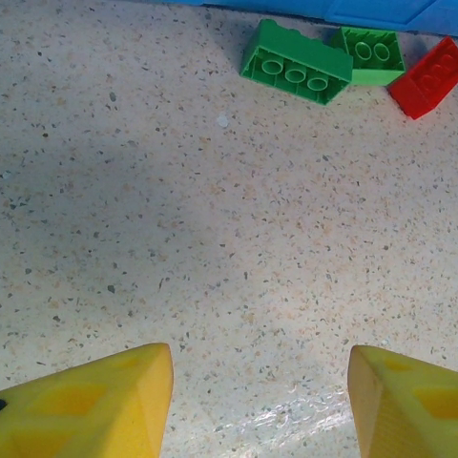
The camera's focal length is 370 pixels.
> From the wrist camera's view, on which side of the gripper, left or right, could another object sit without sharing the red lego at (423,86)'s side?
Left.
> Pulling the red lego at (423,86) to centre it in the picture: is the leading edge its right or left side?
Left.
